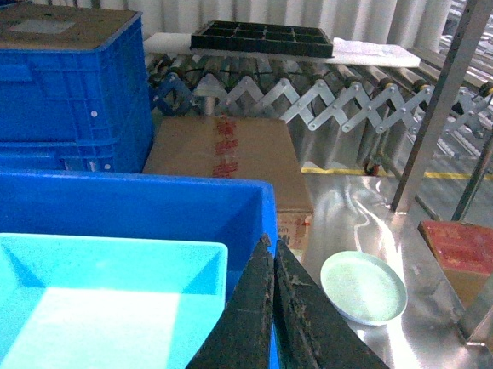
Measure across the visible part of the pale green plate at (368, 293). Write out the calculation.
Actual span ~ 18.3 cm
Opposite edges: (331, 256), (393, 318)
Apparent span = sqrt((393 - 331)**2 + (318 - 256)**2) = 88 px
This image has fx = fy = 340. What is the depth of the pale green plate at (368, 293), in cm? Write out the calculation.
Depth = focal length * actual span / apparent span = 340 * 18.3 / 88 = 70.7 cm
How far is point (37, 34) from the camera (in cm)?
64.7
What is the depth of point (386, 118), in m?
1.119
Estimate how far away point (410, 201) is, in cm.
94.1
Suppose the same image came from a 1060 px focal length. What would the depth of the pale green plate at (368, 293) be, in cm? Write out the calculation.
Depth = focal length * actual span / apparent span = 1060 * 18.3 / 88 = 220.4 cm
